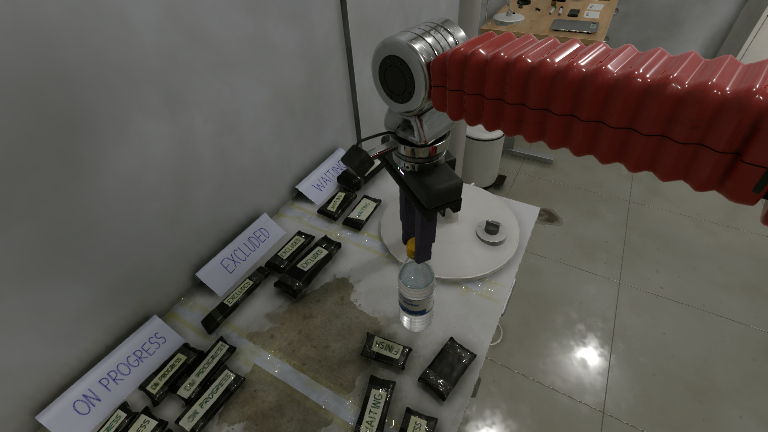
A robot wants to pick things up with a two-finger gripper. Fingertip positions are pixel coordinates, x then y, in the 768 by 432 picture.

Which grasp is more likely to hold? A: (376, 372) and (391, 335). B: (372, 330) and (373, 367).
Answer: B

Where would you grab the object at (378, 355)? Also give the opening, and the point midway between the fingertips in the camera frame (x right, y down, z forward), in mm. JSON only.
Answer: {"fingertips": [[372, 367], [389, 337]], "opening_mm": 63, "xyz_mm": [-6, 246, 648]}

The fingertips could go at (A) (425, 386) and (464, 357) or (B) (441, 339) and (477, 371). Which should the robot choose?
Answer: B

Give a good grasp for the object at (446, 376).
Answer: [[430, 356], [466, 384]]

